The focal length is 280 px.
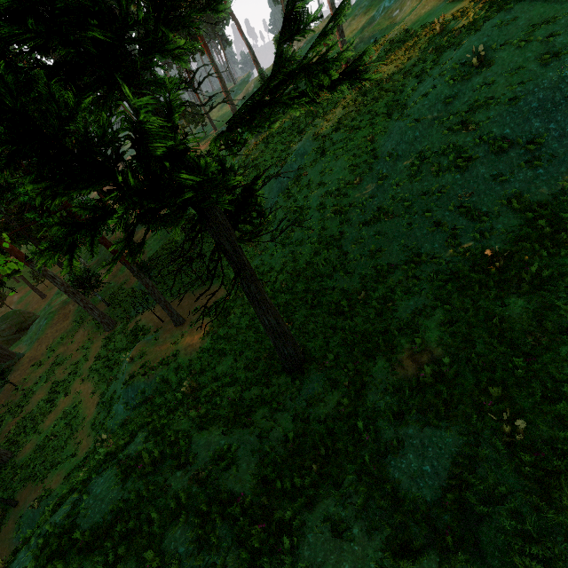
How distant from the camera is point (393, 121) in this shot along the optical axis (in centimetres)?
1661

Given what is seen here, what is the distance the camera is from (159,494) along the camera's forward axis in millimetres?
7379

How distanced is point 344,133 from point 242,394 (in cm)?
1769

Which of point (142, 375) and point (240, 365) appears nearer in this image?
point (240, 365)

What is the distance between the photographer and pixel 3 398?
26.4 m

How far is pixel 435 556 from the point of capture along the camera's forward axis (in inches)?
201

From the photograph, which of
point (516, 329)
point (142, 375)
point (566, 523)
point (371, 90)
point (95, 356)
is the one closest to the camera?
point (566, 523)

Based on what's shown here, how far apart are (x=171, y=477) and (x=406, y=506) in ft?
19.8

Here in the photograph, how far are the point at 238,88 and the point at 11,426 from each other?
76.8 meters

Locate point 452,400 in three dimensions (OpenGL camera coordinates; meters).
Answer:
(4.14, -2.87, -6.99)

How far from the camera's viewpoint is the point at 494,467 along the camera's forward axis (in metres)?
5.55

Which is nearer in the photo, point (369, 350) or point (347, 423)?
point (347, 423)

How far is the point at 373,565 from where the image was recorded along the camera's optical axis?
16.9 feet

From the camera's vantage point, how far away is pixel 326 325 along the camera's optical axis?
43.1 feet

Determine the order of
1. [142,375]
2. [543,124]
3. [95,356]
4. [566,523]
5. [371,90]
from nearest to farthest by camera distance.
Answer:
[566,523] → [543,124] → [142,375] → [371,90] → [95,356]

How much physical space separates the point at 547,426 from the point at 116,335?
29.1 meters

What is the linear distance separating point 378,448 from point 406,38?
92.7 ft

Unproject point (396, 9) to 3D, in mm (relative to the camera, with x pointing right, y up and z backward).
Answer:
(11983, 29318, -30312)

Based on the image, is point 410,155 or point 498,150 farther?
point 410,155

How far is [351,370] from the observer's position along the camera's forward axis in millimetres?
10117

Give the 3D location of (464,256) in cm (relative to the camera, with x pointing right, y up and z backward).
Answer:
(652, 98, -1026)

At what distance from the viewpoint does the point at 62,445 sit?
1977 cm

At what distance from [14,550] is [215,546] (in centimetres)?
724
